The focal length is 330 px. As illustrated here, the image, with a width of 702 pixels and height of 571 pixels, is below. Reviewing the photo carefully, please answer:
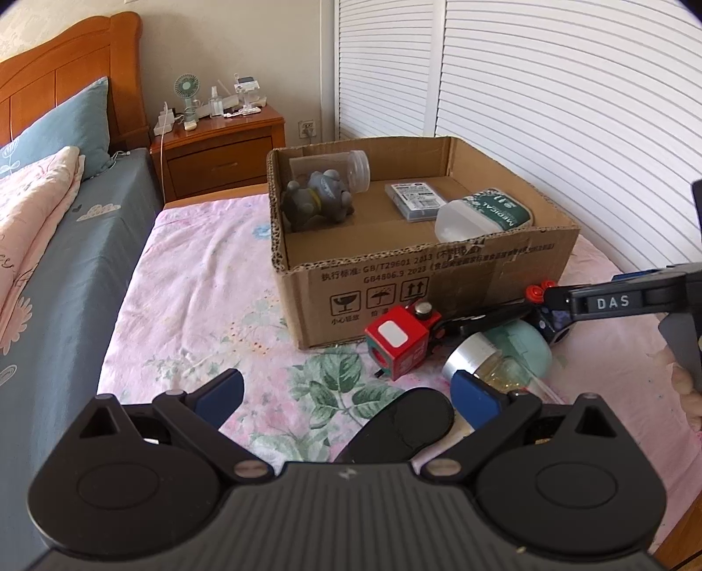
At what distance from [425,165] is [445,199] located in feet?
0.239

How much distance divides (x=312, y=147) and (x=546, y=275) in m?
0.294

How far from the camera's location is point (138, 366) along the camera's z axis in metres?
0.220

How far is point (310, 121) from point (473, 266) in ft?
4.780

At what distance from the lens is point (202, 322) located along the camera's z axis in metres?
0.256

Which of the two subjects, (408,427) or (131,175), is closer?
(408,427)

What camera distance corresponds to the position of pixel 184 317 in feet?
0.849

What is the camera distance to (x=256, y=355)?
0.233 m

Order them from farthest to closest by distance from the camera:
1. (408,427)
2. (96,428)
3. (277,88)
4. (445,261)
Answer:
(277,88), (445,261), (408,427), (96,428)

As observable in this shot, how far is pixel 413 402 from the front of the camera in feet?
0.634

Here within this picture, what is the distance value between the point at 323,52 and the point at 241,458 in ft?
5.167

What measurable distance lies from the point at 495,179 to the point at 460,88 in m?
0.456

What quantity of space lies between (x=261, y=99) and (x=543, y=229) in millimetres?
1273

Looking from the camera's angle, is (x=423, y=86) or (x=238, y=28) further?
(x=238, y=28)

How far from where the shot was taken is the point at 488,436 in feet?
0.223

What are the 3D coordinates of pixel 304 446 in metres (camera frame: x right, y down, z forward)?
(-0.026, 0.093, 0.184)

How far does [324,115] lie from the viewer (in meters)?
1.395

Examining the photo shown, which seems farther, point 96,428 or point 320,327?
point 320,327

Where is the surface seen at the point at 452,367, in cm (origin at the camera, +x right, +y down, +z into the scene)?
(6.5, 4.5, 19.0)

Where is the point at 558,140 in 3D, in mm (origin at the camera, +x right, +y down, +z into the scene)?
(377, -274, 445)

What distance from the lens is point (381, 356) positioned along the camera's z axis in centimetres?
20.6

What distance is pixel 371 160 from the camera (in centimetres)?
39.4

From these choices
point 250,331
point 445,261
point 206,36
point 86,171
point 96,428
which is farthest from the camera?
point 206,36
